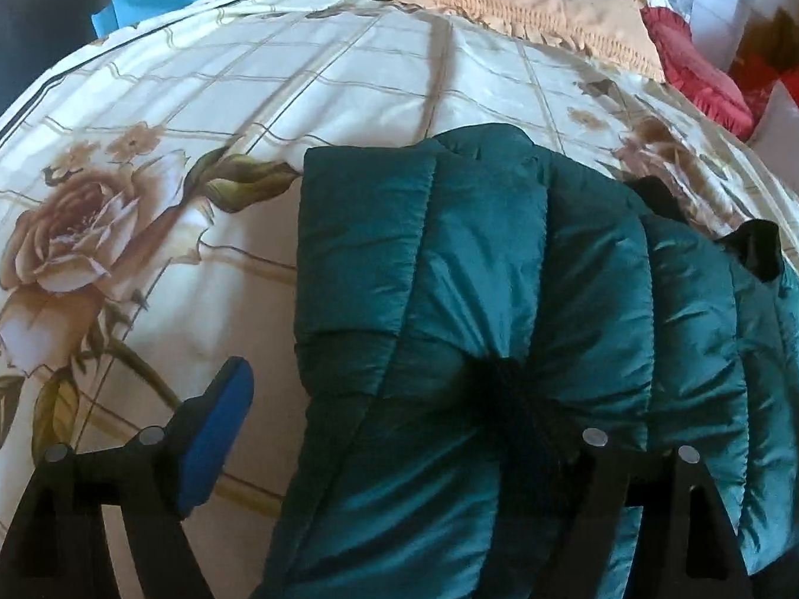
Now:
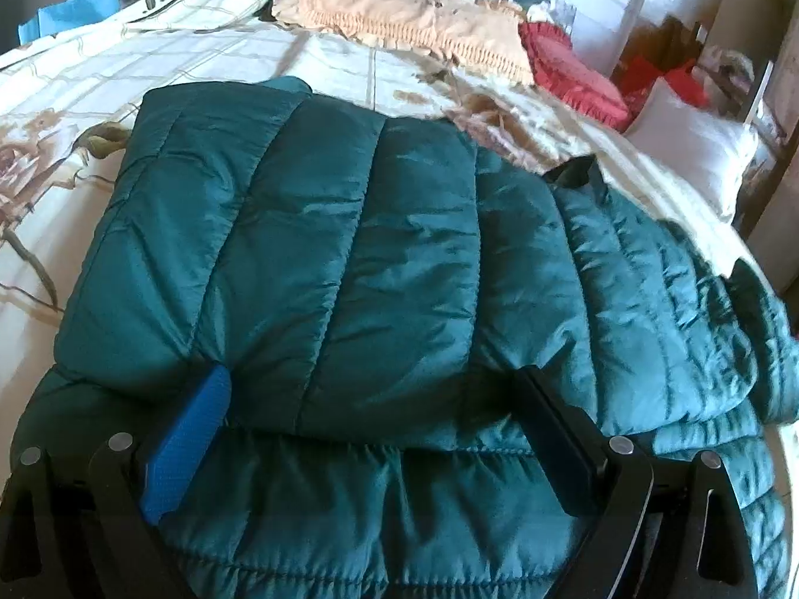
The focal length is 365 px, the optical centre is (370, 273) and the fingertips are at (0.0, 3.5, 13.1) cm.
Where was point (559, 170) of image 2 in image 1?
[743, 239]
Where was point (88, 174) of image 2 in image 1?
[220, 241]
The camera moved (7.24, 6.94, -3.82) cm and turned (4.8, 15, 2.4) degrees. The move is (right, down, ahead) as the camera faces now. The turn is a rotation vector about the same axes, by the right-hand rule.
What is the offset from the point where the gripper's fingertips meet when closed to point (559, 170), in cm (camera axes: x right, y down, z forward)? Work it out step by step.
Match in image 1: (743, 239)
Lens distortion: large, but it mostly cancels out here
Without the rotation = (743, 239) rotated by (-4.8, -15, -2.4) degrees = (584, 262)
Shift in y = 262 − 170 = 92 px
Pixels from centre = 262 − 273 = -11 px
Depth = (focal length × move down − pixels from centre × move ahead) ÷ shift = (365 × 6.94 − (-11) × (-3.82)) ÷ 92 = (2533.1 − 42.02) ÷ 92 = 2491.08 ÷ 92 = 27.1 cm
Right of the camera ≈ 16.1 cm
Down from the camera ≈ -8.8 cm
From the fingertips = (right, down, depth) − fingertips = (16.1, -8.8, 27.1) − (0.0, 3.5, 13.1) = (16.1, -12.3, 14.0) cm
Between the fingers? no
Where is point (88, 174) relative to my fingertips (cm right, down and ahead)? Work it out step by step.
Match in image 1: (220, 241)
Lens distortion: too large to triangulate
Depth by eye ≈ 18.6 cm
Right of the camera ≈ -19.1 cm
Down from the camera ≈ -6.8 cm
From the fingertips = (right, down, depth) − fingertips = (-19.1, -6.8, 18.6) − (0.0, 3.5, 13.1) = (-19.1, -10.3, 5.5) cm
Between the fingers? no
